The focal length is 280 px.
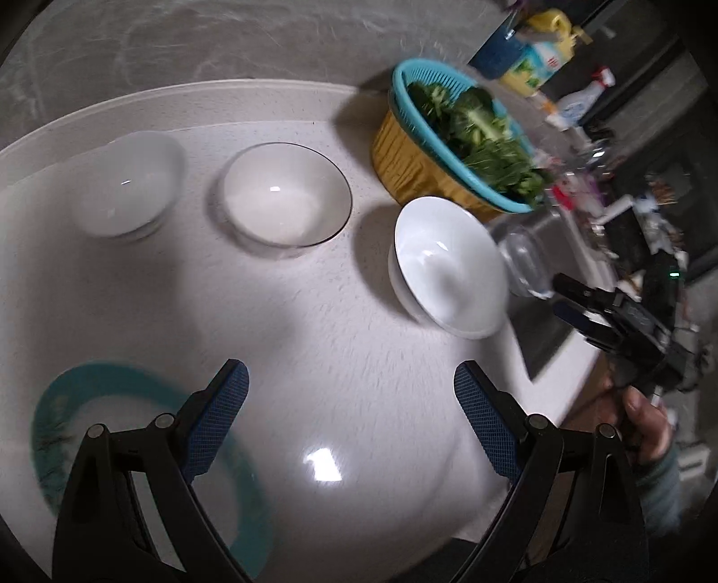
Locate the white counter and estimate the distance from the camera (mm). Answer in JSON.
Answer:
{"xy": [313, 340], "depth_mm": 252}

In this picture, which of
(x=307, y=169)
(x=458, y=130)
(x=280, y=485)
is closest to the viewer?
(x=280, y=485)

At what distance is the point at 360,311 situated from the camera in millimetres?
282

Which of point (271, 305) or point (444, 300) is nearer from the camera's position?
point (271, 305)

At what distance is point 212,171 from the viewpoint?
268 millimetres

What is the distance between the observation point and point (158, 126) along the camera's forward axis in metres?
0.228

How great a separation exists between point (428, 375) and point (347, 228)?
18.7cm

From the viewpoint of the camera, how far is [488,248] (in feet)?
1.025

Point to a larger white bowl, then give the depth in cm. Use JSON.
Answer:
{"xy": [448, 265], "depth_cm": 35.4}

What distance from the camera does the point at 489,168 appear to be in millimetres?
253

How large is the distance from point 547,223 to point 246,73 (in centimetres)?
98.9

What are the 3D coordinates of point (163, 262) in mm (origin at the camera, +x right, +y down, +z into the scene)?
(-177, -24, 216)

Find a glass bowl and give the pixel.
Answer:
(282, 197)

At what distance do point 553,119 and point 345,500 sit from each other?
0.892 m

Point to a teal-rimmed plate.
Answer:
(67,403)

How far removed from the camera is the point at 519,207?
0.281 meters

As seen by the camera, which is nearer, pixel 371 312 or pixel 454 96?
pixel 371 312

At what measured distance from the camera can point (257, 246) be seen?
0.259 m

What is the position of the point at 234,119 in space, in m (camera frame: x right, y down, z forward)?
(-0.148, -0.214, 0.281)

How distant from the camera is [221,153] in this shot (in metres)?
0.280

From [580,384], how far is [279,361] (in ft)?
2.038
